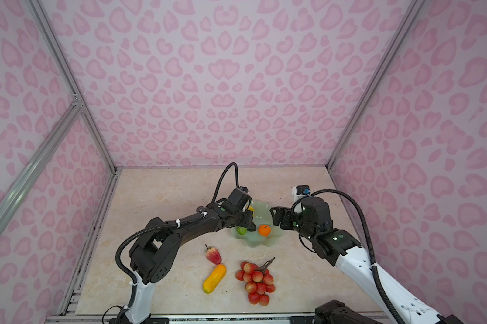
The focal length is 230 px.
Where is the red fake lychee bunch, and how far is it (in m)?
(259, 282), 0.796 m
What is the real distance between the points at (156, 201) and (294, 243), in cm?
65.0
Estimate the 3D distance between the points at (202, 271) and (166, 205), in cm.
36.3
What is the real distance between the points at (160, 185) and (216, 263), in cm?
50.5
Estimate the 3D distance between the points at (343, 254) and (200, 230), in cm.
34.6
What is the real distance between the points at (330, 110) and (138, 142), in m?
0.915
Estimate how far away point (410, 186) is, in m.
0.795
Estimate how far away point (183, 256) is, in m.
0.918
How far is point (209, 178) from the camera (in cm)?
119.5
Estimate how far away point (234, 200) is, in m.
0.730
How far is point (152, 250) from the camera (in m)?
0.536
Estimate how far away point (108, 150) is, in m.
1.175
